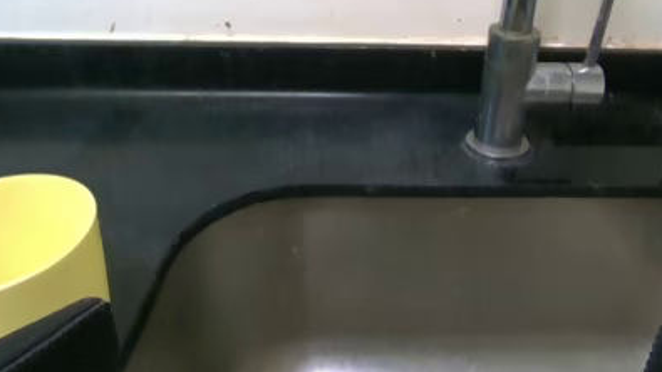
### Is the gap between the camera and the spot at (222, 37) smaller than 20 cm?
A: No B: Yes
A

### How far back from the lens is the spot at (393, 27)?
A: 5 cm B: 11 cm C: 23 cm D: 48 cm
D

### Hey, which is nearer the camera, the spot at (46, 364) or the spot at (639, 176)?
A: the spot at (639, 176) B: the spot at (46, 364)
B

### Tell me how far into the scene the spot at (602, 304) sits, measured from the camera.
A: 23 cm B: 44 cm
B

